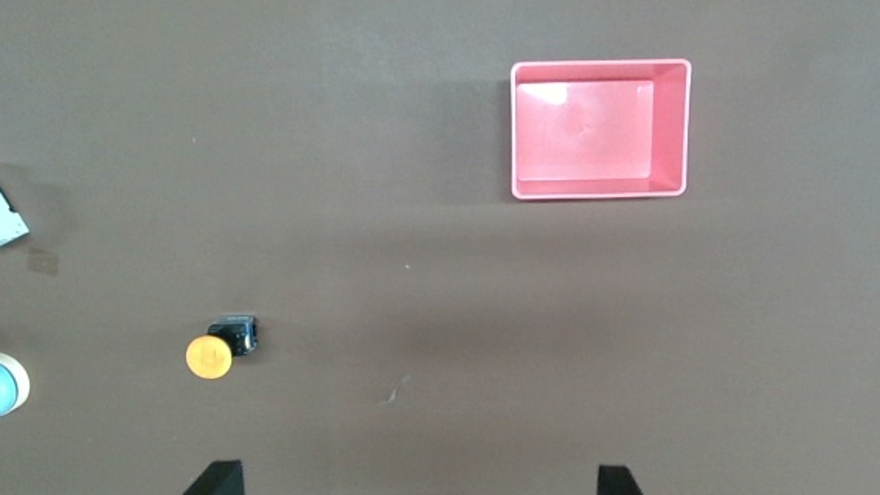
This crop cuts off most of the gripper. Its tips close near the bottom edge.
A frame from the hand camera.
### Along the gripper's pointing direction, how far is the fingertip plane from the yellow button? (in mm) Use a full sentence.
The gripper's remaining advance to be level with the yellow button is 348 mm.

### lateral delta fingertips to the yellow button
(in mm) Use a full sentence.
Lining my fingers up with the yellow button takes a sideways move of 207 mm left.

